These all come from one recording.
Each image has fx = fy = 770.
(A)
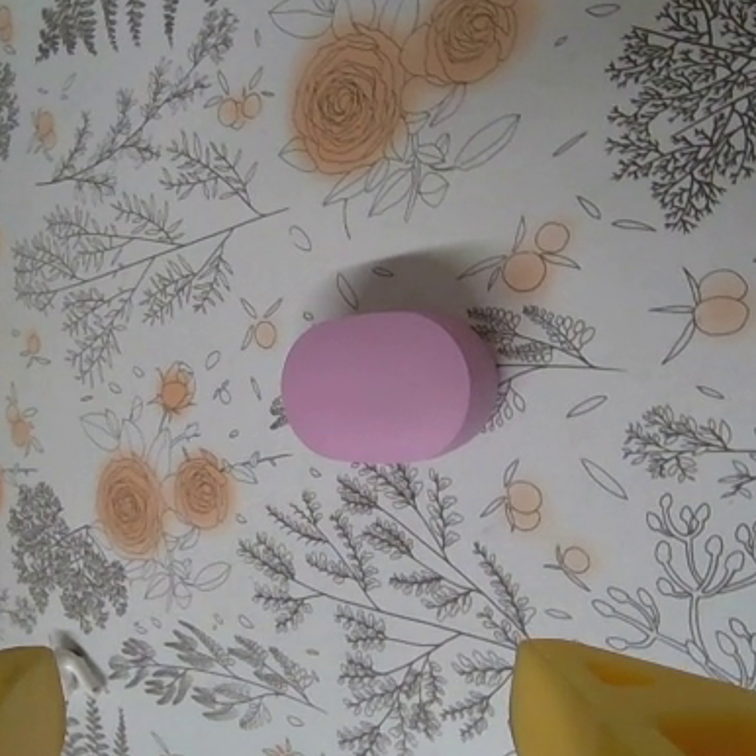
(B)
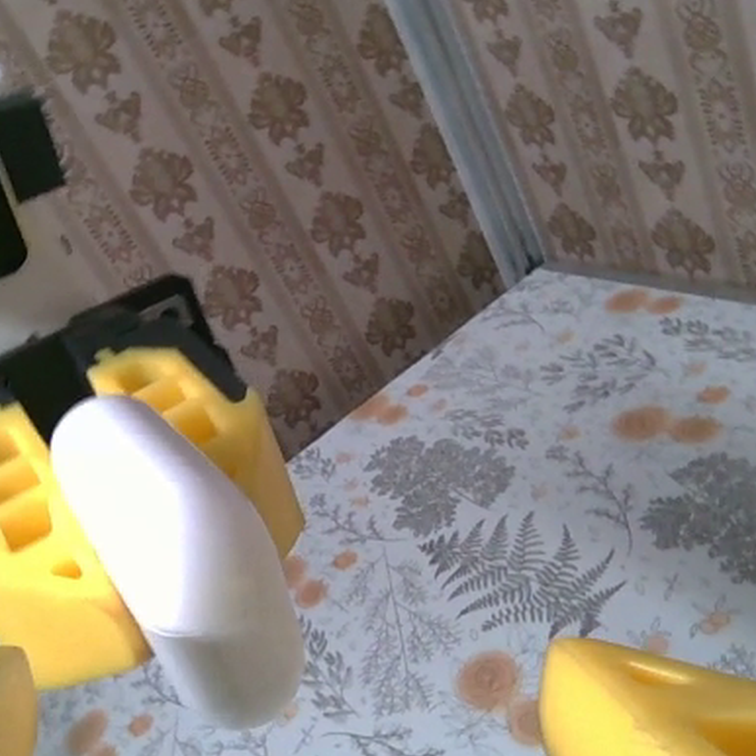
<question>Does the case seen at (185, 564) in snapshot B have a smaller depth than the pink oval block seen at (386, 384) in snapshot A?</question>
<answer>Yes.</answer>
